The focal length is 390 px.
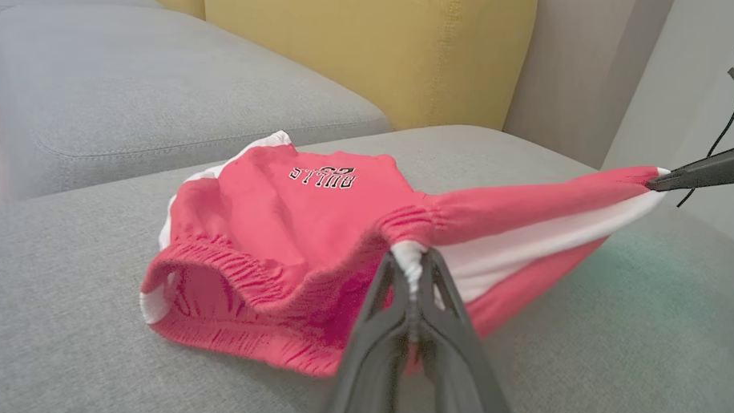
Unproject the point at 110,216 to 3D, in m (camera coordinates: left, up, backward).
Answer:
(0.189, -0.008, -0.309)

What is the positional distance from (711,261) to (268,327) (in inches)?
18.48

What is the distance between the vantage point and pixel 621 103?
0.938m

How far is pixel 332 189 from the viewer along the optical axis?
0.329 meters

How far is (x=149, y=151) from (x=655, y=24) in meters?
1.059

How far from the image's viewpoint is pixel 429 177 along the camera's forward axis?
16.95 inches

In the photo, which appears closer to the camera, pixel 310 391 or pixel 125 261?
pixel 310 391

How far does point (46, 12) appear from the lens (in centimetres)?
105.1

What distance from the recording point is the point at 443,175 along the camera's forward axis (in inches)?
17.50

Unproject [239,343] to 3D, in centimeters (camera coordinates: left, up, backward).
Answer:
(6.2, -6.8, -19.7)

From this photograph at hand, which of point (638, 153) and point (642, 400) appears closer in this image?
point (642, 400)

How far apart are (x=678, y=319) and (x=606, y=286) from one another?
6.5 cm

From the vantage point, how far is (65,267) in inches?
9.92

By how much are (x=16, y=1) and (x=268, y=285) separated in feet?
5.432

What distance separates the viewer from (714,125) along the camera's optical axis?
2.839 ft

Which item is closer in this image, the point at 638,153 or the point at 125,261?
the point at 125,261

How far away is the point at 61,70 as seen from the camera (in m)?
0.679
